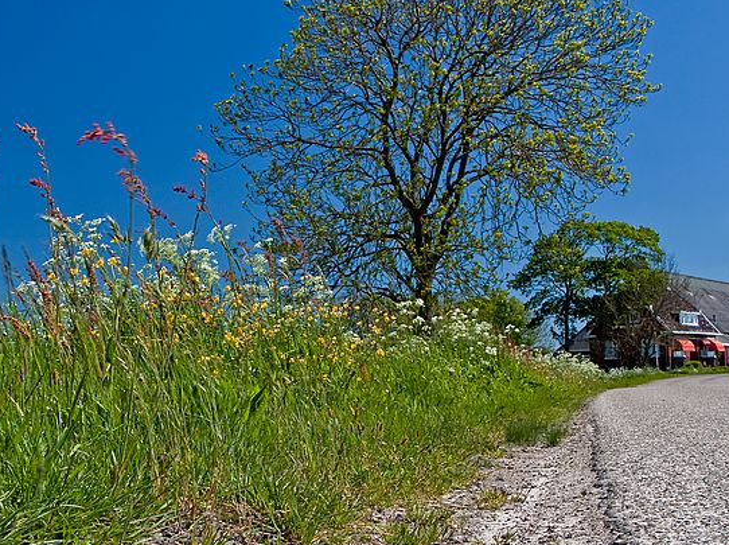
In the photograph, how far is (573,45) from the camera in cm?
1716

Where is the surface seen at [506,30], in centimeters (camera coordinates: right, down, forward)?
(279, -482, 1684)

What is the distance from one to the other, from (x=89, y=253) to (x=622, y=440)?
523 centimetres

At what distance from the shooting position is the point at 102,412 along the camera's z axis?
302 centimetres

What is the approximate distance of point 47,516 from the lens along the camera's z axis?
234cm

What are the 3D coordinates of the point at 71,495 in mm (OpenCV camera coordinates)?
(-918, 702, 2447)

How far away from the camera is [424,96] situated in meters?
16.8

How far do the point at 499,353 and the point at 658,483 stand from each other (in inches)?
306

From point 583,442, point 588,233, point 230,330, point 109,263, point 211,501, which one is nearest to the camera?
point 211,501

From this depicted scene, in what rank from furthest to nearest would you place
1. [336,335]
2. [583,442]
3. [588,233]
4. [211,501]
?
[588,233]
[583,442]
[336,335]
[211,501]

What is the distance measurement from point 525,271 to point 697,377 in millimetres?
18019

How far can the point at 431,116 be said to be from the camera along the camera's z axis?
54.6ft

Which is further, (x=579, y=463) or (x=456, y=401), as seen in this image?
(x=456, y=401)

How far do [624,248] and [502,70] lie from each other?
47.3 metres

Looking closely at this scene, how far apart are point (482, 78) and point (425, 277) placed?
4.13 meters

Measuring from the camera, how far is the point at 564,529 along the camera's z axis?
12.0 ft

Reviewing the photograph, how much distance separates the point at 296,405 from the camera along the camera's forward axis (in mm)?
4173

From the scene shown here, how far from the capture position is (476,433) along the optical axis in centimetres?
619

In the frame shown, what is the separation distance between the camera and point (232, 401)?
377 cm

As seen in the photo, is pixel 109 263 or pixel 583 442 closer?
pixel 109 263

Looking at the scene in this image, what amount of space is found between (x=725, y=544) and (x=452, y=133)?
46.6ft

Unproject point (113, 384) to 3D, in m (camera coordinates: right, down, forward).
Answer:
(-0.99, 0.44, 3.12)

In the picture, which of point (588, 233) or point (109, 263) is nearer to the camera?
point (109, 263)
